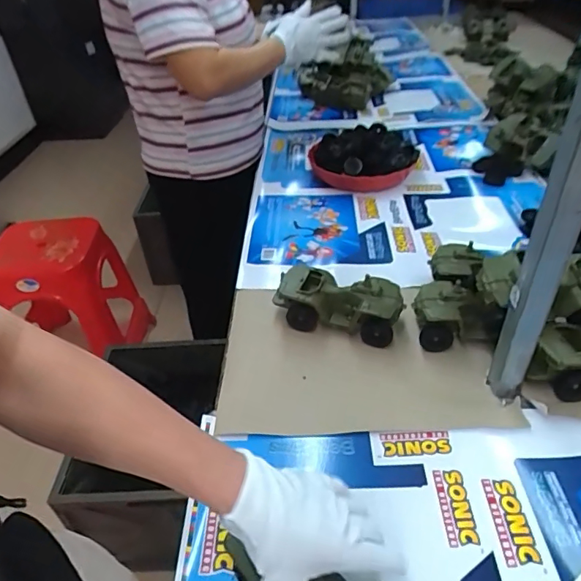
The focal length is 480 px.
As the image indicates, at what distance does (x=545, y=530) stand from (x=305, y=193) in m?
0.769

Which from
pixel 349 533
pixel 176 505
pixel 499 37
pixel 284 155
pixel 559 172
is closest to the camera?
pixel 349 533

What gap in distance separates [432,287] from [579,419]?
236 mm

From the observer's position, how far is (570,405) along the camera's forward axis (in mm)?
582

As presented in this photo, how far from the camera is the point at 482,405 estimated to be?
596mm

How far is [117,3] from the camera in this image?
843mm

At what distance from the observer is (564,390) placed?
22.97 inches

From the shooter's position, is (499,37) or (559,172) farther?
(499,37)

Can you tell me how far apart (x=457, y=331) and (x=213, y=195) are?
599 millimetres

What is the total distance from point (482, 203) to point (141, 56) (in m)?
0.722

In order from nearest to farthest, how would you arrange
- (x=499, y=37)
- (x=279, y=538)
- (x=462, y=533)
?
1. (x=279, y=538)
2. (x=462, y=533)
3. (x=499, y=37)

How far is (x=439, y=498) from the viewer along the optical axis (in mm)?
509

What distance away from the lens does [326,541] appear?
0.364 meters

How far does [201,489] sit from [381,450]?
274 mm

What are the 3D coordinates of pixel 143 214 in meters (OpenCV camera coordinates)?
(-0.528, -0.274, 1.719)

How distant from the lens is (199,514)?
0.503 m

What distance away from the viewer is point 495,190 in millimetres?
1016

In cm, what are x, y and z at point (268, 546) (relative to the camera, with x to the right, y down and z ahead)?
(-1.6, 18.3, 34.4)

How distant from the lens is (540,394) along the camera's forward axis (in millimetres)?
594

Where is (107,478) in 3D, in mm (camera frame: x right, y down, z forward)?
(-351, 359, 917)

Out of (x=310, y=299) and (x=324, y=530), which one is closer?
(x=324, y=530)

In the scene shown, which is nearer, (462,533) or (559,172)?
(559,172)

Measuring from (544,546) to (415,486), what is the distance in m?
0.127
